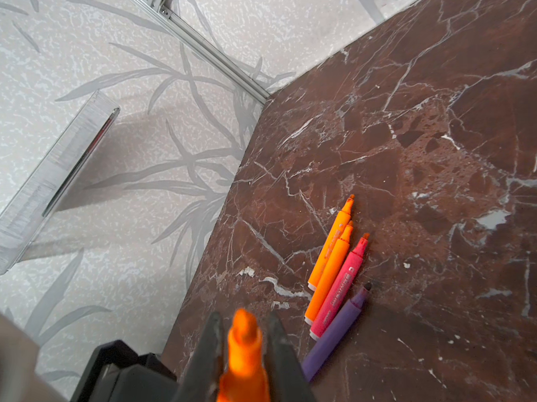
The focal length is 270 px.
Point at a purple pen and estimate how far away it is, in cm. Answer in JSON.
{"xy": [350, 311], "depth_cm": 27.3}
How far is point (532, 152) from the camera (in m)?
0.223
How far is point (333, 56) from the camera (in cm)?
59.5
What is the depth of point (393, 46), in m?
0.437
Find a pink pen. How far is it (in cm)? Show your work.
Position in the image: (352, 263)
Edge pixels: (314, 338), (367, 234)
Span in pixels = √((367 - 314)² + (338 - 234)²) = 117 px
True span ≈ 12.1 cm
Distance = focal length × true span / span in pixels = 270 × 12.1 / 117 = 27.9 cm
